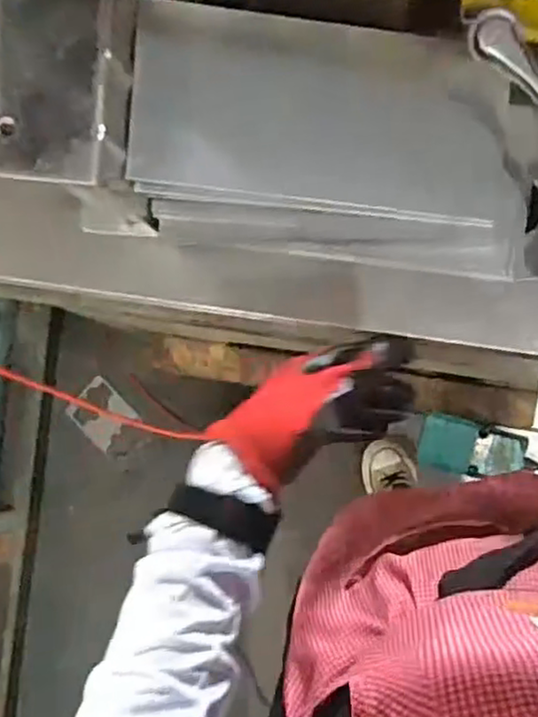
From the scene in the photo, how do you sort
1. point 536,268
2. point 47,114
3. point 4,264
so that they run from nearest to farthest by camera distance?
point 47,114
point 536,268
point 4,264

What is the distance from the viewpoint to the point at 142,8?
19.88 inches

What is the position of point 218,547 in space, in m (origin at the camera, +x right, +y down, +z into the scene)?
(-0.029, 0.113, 0.399)

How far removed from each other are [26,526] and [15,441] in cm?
19.1

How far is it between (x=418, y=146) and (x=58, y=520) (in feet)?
4.67

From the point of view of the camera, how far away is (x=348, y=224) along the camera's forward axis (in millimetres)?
551

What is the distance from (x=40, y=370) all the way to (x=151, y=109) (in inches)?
47.35

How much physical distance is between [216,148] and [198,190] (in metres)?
0.03

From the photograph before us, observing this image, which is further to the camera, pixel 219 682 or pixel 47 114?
pixel 47 114

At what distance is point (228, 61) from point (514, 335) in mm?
286

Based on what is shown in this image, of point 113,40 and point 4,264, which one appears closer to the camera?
point 113,40

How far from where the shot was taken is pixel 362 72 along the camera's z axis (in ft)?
1.69

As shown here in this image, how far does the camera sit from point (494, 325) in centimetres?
53.3

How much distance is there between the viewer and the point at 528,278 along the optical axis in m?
0.52

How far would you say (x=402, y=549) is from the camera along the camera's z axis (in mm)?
500

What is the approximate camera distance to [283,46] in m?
0.52

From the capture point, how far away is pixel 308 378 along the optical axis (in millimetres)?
437

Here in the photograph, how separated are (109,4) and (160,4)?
4.4cm

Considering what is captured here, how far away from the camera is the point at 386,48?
1.666ft

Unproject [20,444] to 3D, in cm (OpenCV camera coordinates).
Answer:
(-54.0, 20.0, 157.3)

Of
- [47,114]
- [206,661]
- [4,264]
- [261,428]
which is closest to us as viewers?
[206,661]

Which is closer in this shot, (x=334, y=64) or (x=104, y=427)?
(x=334, y=64)

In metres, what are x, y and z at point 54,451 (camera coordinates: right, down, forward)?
(-0.501, 0.232, 1.683)
